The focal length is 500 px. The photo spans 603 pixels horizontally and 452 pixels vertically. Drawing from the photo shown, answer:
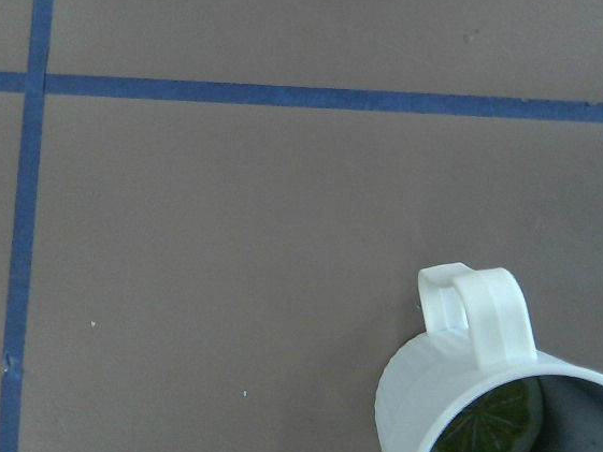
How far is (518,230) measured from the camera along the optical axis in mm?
234

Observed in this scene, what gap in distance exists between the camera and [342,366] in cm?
23.4

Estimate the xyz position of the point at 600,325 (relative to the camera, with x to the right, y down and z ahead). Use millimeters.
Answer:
(141, 47, 231)

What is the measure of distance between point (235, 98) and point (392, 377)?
14.6 centimetres

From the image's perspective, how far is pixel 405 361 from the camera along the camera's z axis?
0.208 m

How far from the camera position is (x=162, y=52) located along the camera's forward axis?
0.243m

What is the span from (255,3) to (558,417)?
23.3 centimetres

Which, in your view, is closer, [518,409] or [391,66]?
[518,409]

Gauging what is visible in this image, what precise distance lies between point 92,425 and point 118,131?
139 millimetres

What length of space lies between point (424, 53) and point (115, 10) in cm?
15.0

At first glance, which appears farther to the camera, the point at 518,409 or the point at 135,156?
the point at 135,156

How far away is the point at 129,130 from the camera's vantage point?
24.2 centimetres

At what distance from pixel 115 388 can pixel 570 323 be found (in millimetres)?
216

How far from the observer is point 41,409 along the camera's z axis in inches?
9.33

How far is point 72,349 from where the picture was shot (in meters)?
0.238

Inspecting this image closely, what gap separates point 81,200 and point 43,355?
0.247 feet

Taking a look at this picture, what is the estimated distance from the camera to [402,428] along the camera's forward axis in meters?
0.161

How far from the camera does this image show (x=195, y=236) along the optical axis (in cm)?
23.8

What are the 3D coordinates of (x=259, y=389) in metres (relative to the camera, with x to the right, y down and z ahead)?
(-0.020, 0.077, 0.234)

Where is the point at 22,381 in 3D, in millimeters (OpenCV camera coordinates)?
(-131, 73, 238)
